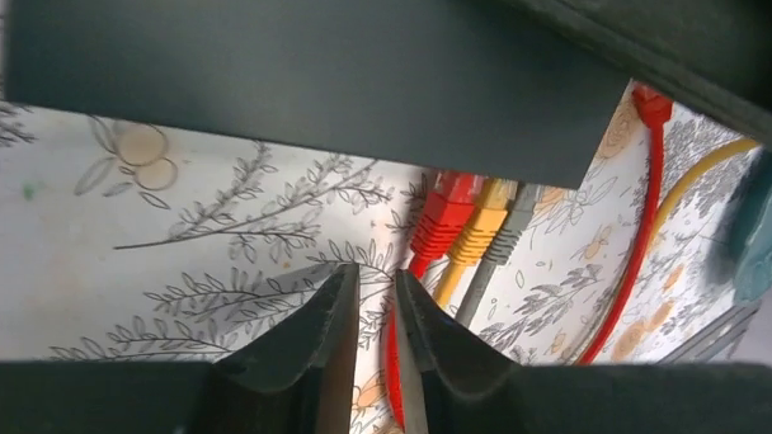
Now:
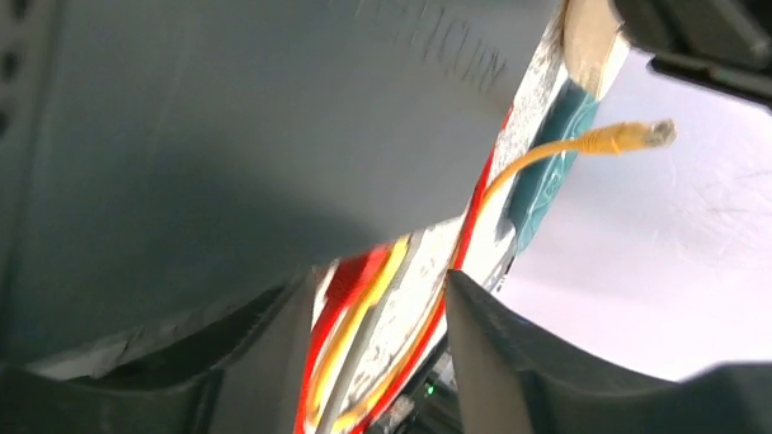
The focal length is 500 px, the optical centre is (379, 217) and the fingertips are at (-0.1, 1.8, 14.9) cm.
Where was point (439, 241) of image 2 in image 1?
[598, 247]
